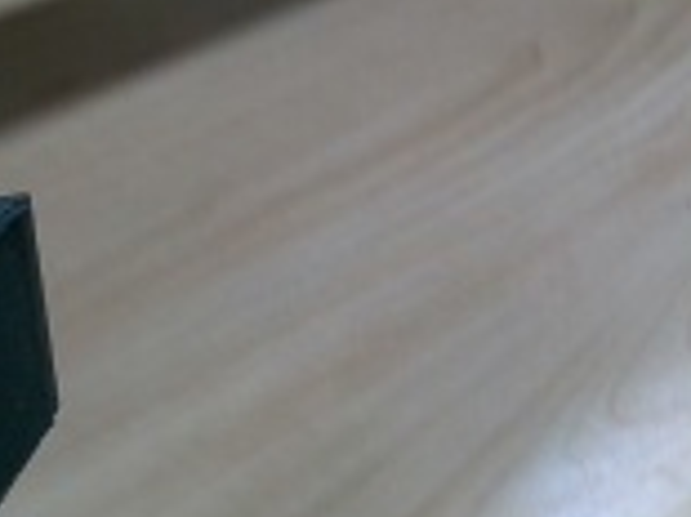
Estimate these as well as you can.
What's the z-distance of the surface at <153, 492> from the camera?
Its depth is about 6.9 inches.

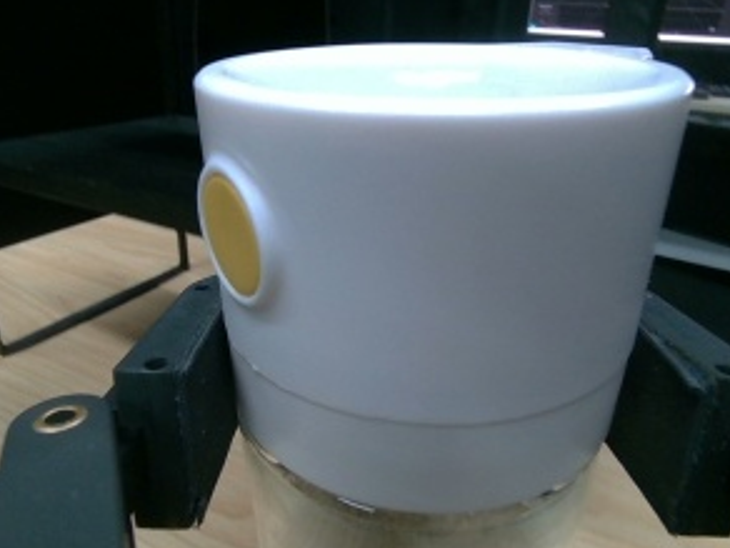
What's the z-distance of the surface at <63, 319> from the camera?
Its depth is about 12.5 inches.

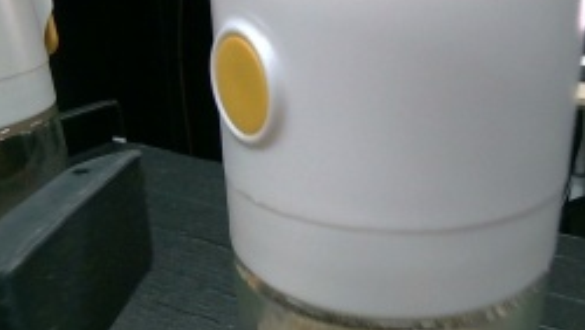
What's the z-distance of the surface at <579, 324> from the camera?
Its depth is about 7.2 inches.

